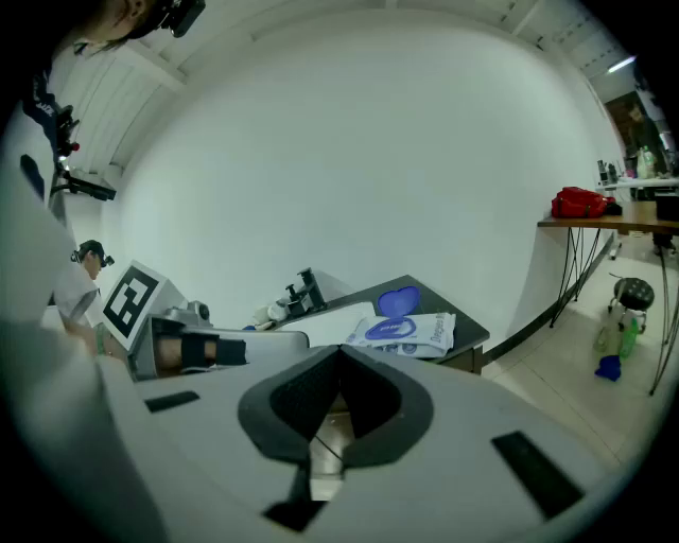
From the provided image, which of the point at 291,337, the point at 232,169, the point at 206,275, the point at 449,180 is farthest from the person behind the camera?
the point at 206,275

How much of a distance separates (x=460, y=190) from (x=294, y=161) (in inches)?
29.94

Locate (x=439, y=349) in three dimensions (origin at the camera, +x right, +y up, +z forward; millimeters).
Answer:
(154, -125, 211)

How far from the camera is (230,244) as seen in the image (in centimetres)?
70.0

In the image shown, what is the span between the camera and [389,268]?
0.664m

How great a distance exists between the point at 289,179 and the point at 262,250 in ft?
1.123

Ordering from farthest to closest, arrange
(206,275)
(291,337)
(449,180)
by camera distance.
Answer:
(206,275), (449,180), (291,337)

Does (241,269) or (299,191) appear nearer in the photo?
(299,191)

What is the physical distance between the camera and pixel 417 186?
0.601 meters

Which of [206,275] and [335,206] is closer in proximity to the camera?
[335,206]

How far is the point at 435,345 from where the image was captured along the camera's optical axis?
0.215 metres

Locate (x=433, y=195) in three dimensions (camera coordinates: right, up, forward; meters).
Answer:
(0.400, 0.318, 0.600)

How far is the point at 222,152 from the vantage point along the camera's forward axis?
0.630 metres

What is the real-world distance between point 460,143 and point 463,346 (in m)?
0.885

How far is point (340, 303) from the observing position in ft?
2.114

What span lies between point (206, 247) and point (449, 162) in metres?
1.285

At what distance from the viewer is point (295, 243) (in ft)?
2.226

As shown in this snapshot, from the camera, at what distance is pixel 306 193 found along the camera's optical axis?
25.30 inches

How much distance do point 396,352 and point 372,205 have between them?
22.08 inches

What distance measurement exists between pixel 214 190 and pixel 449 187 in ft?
3.771

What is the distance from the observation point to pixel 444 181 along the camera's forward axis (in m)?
0.584

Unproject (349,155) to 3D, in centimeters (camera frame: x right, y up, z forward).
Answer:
(3.8, 49.0, 60.4)

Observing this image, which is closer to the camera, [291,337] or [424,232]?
[291,337]
